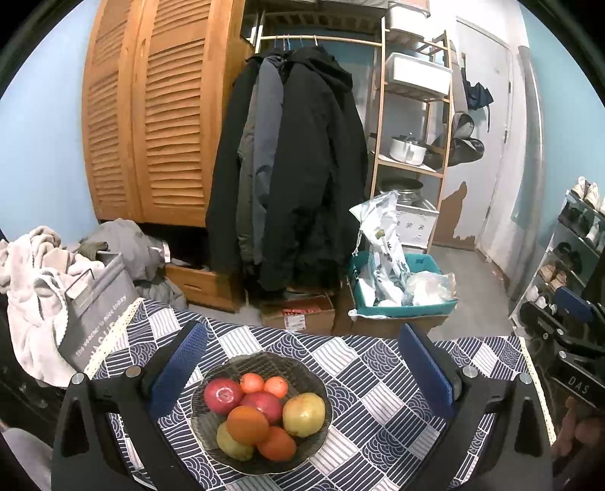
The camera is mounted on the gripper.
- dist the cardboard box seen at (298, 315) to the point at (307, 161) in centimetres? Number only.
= 53.9
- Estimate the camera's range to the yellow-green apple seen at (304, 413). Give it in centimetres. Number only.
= 29.6
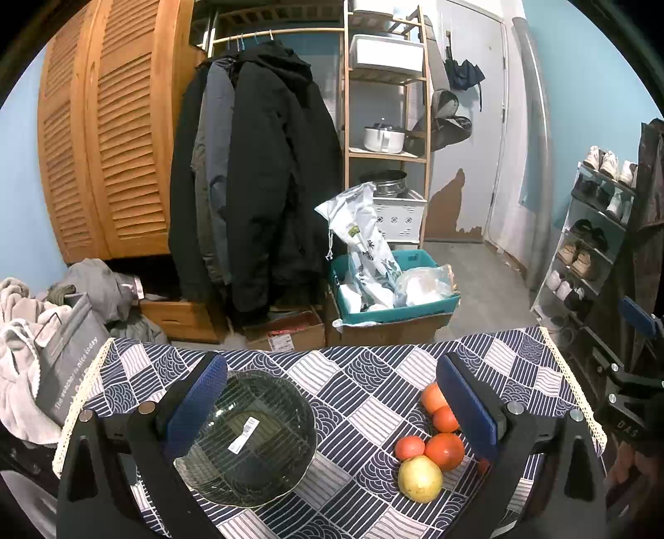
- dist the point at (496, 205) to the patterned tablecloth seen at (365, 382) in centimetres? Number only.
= 185.0
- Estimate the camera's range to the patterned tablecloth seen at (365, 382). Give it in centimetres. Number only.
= 43.3
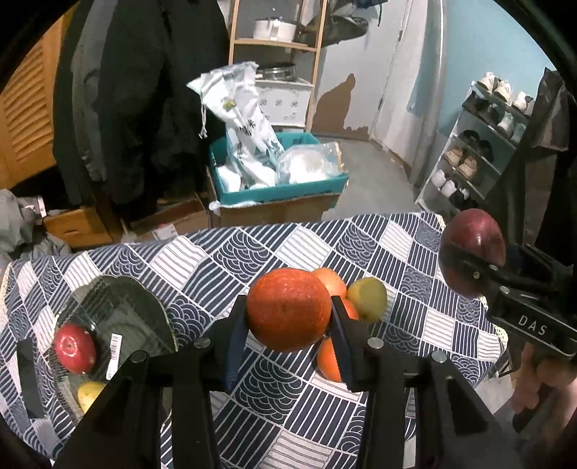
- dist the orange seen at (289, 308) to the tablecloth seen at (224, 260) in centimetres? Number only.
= 25.1
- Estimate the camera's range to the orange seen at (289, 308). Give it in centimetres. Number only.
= 9.6
